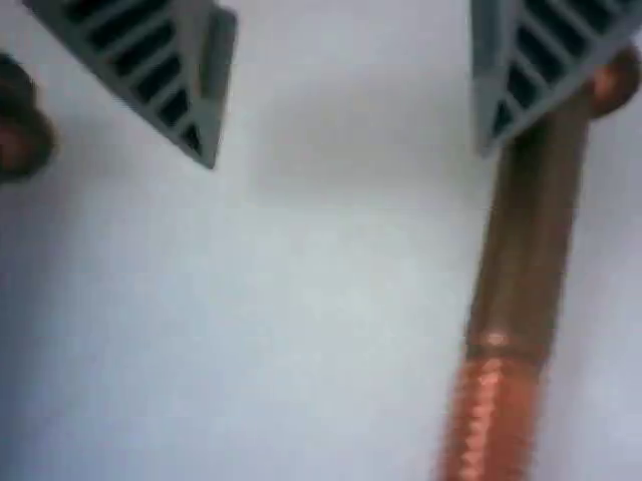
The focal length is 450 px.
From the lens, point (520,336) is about 12.4 centimetres away.
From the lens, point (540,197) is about 12.7 centimetres away.
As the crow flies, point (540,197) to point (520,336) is 3.9 centimetres.
